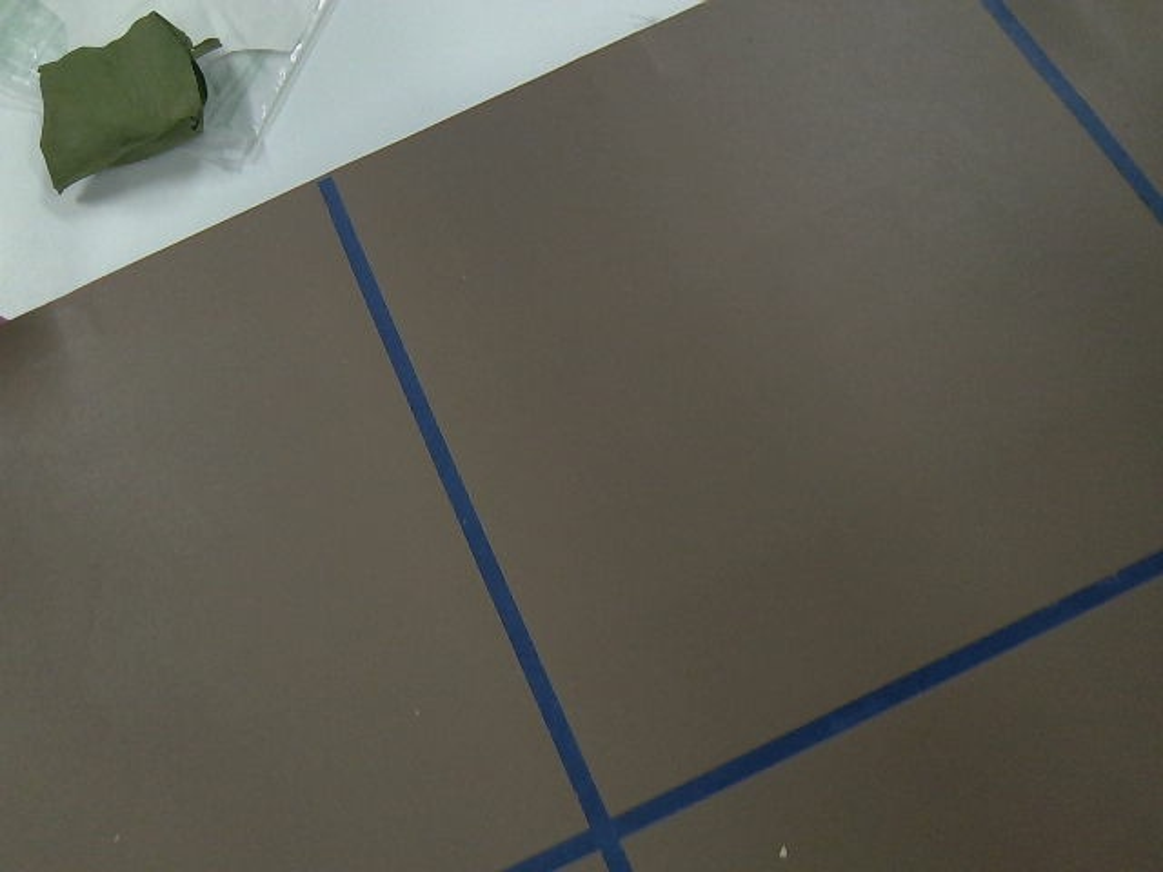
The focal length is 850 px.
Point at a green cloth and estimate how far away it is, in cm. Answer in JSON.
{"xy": [119, 100], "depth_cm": 59.7}
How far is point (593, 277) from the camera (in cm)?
46.5
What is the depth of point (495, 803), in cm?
39.1
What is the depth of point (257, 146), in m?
0.585
